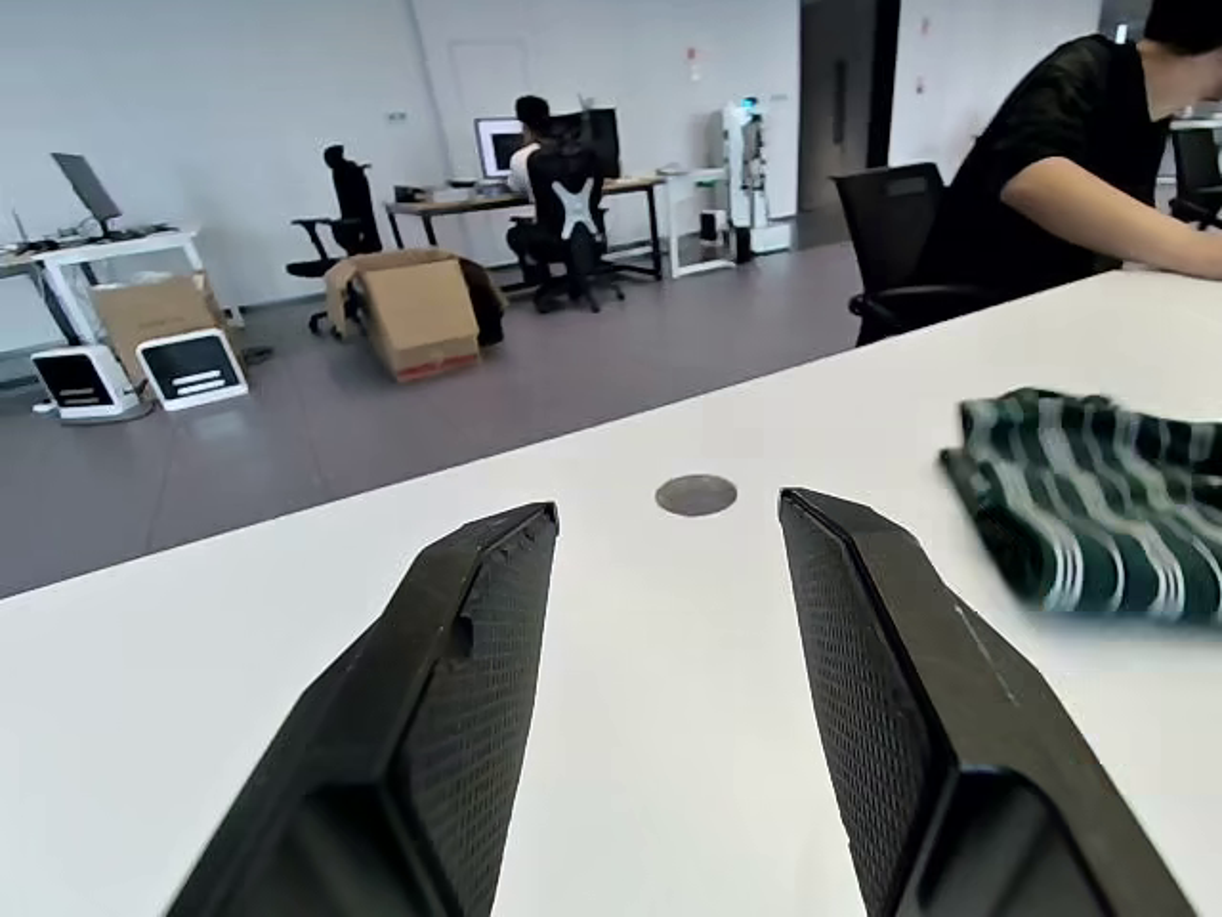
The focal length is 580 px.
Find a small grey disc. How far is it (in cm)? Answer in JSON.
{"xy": [697, 493], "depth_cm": 40.9}
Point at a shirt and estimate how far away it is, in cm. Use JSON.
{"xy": [1091, 505], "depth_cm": 31.7}
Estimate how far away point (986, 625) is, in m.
0.061
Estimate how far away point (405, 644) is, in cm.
6.1
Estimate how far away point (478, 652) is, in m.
0.068
